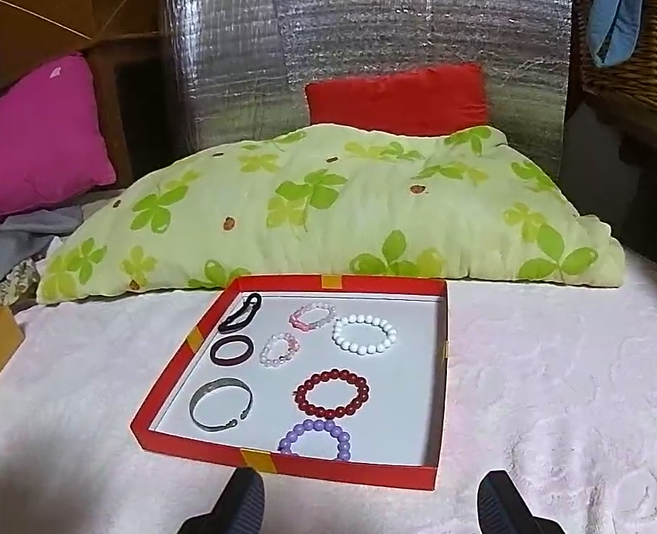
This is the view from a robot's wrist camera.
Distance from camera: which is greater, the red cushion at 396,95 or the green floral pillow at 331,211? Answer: the red cushion
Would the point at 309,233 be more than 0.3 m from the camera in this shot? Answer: yes
